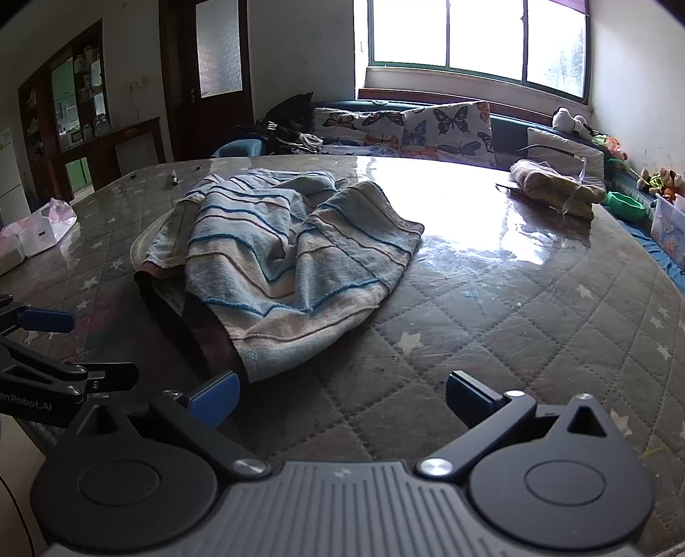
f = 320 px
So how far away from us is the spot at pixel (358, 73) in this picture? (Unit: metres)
1.979 m

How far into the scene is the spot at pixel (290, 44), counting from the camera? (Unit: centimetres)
178.9 cm

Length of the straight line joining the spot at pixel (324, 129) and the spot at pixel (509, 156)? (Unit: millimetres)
1208 mm

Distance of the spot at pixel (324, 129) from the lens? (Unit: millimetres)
1884 mm

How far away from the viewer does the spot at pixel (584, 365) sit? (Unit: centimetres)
18.1 cm

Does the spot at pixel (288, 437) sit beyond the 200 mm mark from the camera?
nope

